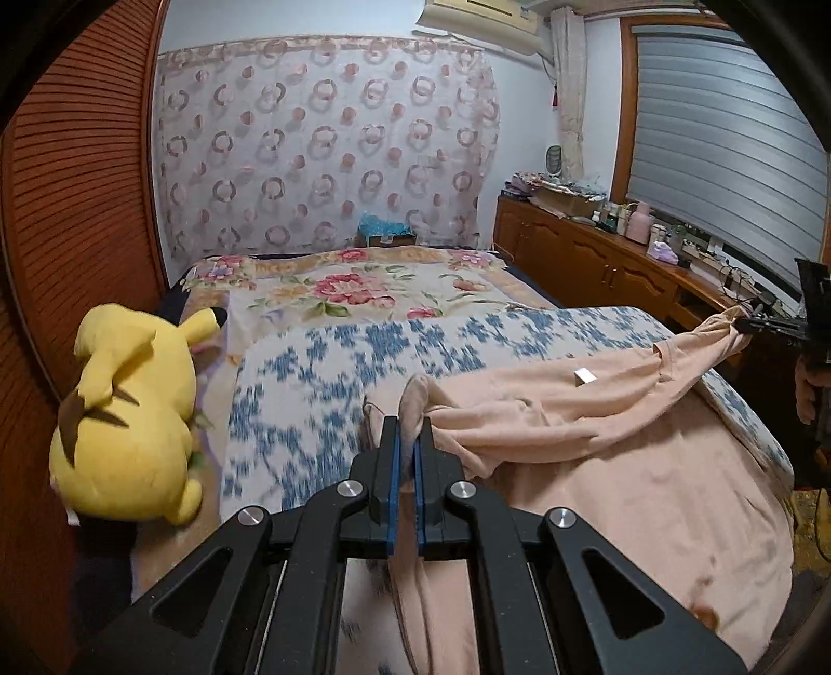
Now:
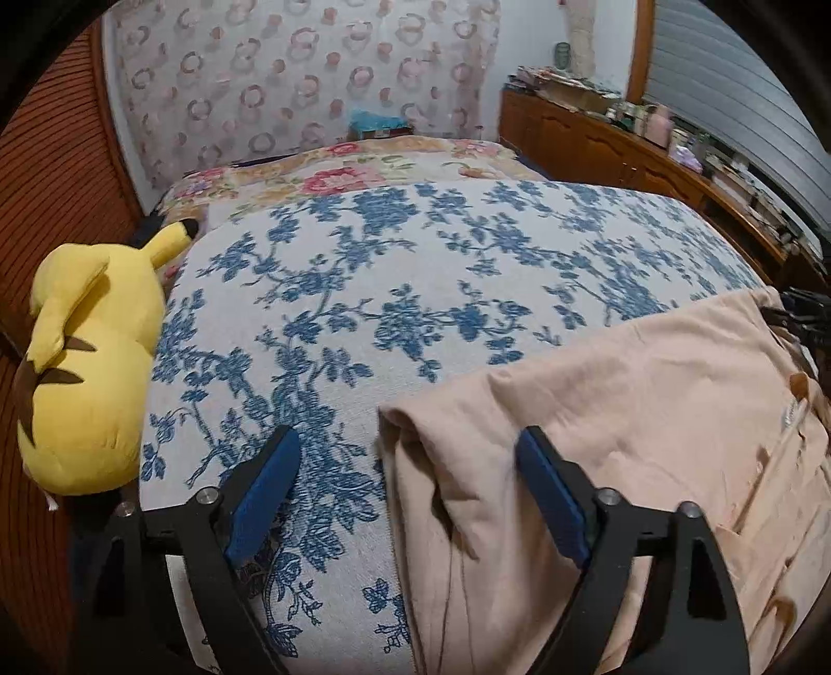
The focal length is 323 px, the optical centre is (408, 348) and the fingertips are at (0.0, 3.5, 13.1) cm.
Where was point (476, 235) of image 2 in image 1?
[446, 364]
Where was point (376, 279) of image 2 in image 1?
[380, 393]
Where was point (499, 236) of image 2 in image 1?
[463, 364]
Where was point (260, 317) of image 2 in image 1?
[306, 409]
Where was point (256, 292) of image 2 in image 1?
[301, 392]
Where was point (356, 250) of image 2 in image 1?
[367, 371]
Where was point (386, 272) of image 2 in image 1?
[387, 389]
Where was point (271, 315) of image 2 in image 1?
[313, 409]
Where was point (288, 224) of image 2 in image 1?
[320, 345]
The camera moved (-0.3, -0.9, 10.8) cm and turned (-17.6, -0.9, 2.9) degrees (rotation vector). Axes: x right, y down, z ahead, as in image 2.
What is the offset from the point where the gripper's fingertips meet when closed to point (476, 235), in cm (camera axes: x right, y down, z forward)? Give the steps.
Match in image 1: (446, 364)
Lens distortion: too large to triangulate
Depth ≈ 20.3 cm
Right of the camera ≈ 4.5 cm
Down from the camera ≈ -7.6 cm
Offset = (right, down, depth) - fingertips = (4.5, -7.6, 20.3) - (0.0, 3.5, 13.1) = (4.5, -11.1, 7.2) cm
If I closed now, would that point be between the fingertips? no
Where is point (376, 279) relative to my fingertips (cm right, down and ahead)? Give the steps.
Match in image 1: (380, 393)
Lens distortion: too large to triangulate
Depth ≈ 17.5 cm
Right of the camera ≈ -1.7 cm
Down from the camera ≈ -3.9 cm
Offset = (right, down, depth) - fingertips = (-1.7, -3.9, 17.5) - (0.0, 3.5, 13.1) = (-1.7, -7.4, 4.4) cm
If I closed now, would that point be between the fingertips? no
